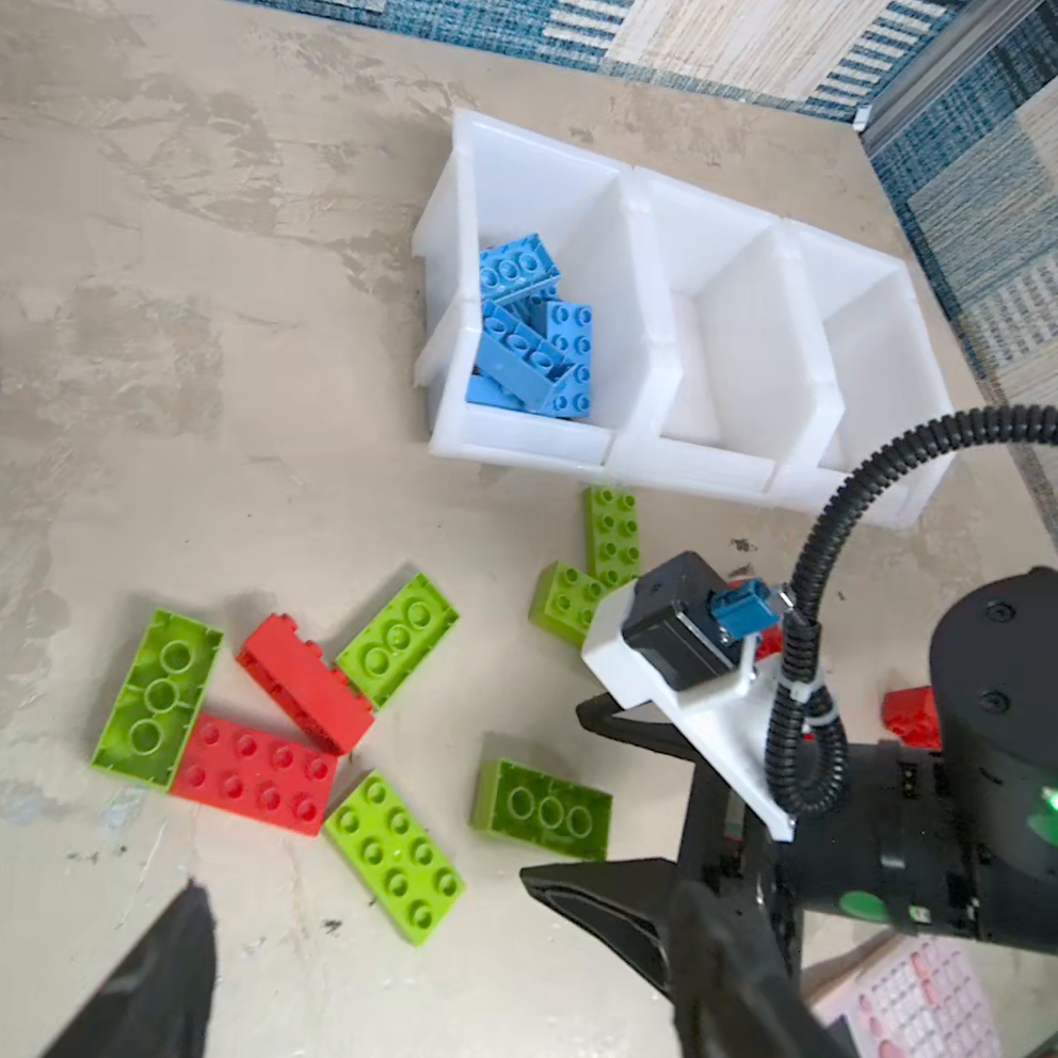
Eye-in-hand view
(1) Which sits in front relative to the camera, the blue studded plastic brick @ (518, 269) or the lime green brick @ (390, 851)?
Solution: the lime green brick
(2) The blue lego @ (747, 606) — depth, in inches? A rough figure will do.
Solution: 9 in
